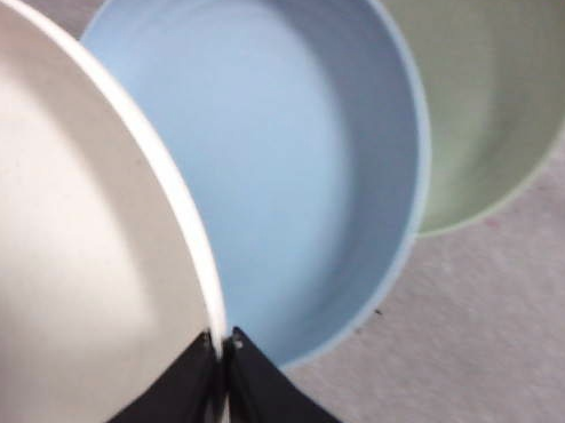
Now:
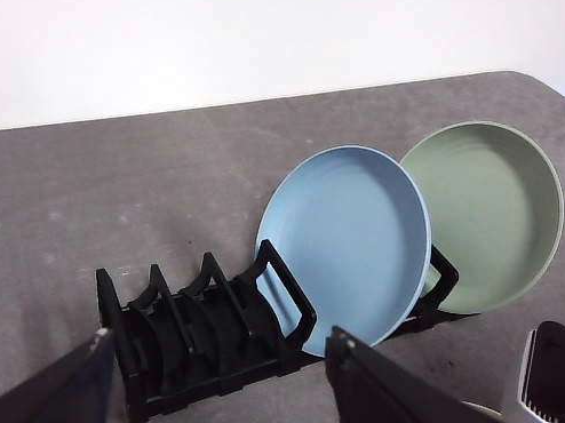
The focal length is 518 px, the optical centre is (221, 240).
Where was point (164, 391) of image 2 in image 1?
out of view
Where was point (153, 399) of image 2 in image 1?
out of view
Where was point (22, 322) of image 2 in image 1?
out of view
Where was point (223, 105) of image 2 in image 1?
out of view
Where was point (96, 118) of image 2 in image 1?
out of view
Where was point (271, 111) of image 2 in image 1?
out of view
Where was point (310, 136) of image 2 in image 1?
out of view
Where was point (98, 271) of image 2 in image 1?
out of view
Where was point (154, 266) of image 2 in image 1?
out of view
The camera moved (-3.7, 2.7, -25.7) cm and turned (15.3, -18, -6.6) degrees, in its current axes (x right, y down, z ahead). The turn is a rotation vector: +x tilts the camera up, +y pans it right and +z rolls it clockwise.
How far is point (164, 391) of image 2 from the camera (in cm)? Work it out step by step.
Match in image 1: out of view, so can't triangulate
Estimated depth ≈ 45.9 cm
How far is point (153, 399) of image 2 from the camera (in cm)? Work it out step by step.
Match in image 1: out of view, so can't triangulate
Estimated depth ≈ 45.7 cm
